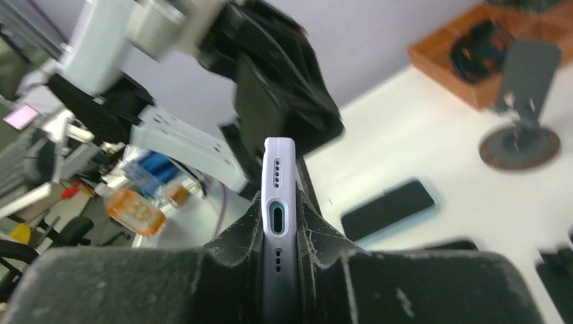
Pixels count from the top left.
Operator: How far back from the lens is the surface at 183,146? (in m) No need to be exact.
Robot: around 0.46 meters
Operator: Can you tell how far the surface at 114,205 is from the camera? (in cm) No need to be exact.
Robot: around 78 centimeters
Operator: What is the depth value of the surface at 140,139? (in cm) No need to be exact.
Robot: around 45 centimeters
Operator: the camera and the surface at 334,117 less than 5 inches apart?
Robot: no
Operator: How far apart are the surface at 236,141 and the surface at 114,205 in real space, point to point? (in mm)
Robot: around 644 millimeters
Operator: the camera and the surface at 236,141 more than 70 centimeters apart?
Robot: no
